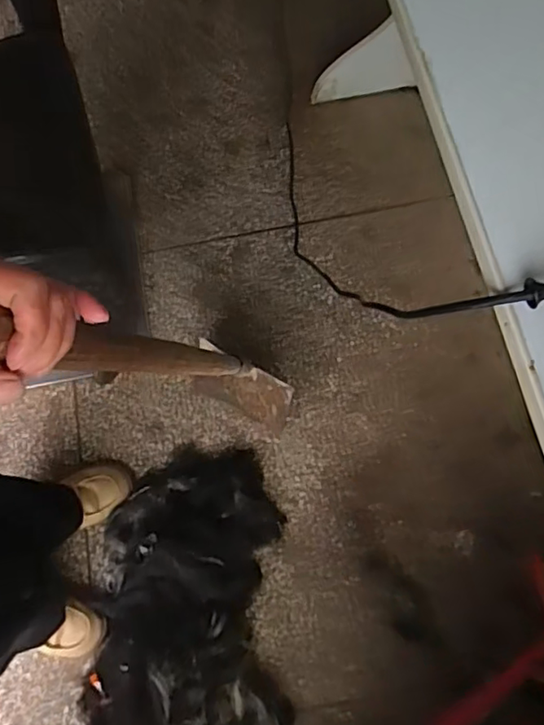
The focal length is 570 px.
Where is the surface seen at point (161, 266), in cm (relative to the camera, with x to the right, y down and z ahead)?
(-24.4, -21.5, 122.6)

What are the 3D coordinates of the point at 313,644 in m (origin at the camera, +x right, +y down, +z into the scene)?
(0.071, 0.487, 1.087)

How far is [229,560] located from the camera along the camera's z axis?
1.062 metres

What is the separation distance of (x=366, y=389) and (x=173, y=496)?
0.433 metres

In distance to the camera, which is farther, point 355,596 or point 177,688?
point 355,596

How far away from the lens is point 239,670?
1056mm

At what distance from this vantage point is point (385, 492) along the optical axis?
1149mm

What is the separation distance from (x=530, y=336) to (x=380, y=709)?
86.4cm

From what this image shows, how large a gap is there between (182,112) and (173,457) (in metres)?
0.792

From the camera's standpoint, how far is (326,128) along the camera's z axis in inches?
50.80

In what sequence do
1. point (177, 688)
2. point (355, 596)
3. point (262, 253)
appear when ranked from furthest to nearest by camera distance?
1. point (262, 253)
2. point (355, 596)
3. point (177, 688)

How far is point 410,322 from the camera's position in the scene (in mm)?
1213

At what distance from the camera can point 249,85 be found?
131.0 centimetres

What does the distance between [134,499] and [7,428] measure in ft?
1.045

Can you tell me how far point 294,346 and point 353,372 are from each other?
13.1cm

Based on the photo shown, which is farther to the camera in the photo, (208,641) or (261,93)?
(261,93)

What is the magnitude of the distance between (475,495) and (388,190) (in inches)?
25.90

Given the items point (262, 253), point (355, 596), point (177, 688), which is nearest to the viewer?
point (177, 688)

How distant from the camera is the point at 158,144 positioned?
1.271 m

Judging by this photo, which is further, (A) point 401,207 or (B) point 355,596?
(A) point 401,207

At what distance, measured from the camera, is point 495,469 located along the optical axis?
3.784 ft

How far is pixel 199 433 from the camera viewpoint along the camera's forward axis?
1.159 m

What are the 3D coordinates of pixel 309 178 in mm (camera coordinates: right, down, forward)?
(87, -424, 1265)
